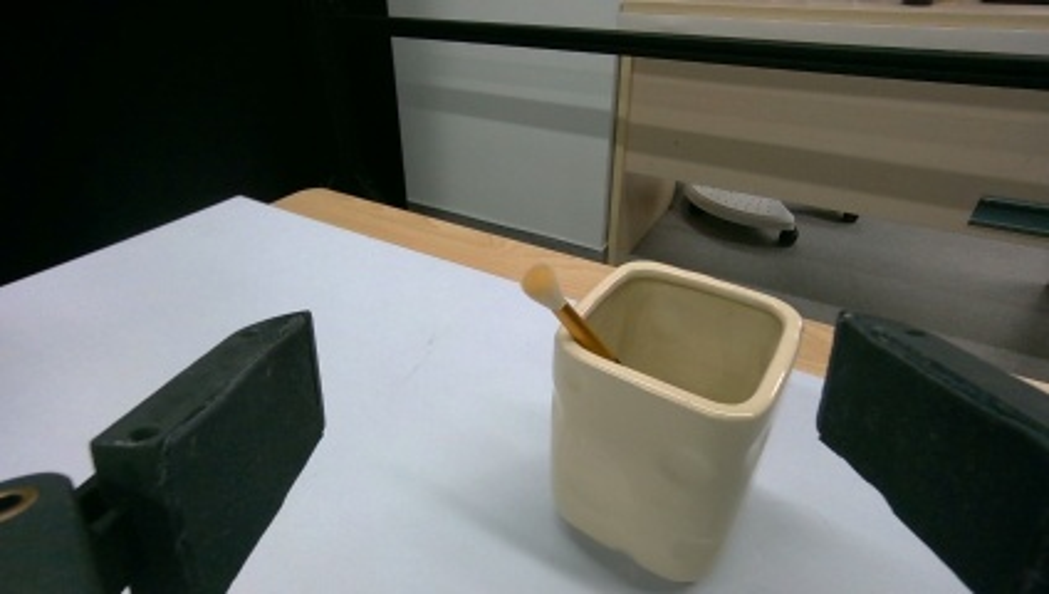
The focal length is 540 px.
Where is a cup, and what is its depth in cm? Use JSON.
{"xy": [664, 414], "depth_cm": 17.9}
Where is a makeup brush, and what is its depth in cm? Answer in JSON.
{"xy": [540, 285], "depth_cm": 18.4}
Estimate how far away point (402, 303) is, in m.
0.417
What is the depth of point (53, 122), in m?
1.077
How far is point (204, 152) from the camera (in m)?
1.339
